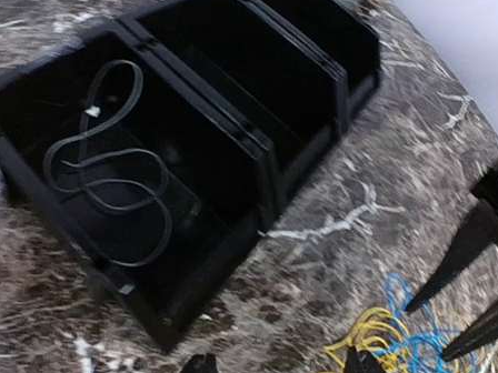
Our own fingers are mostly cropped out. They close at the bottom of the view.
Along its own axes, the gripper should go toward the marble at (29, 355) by 15 centimeters to the left and 9 centimeters down.
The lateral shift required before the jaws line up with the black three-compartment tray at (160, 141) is 9 centimeters to the left.
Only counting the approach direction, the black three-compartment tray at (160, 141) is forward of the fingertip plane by 19 centimeters.
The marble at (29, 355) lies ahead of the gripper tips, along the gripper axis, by 5 centimeters.
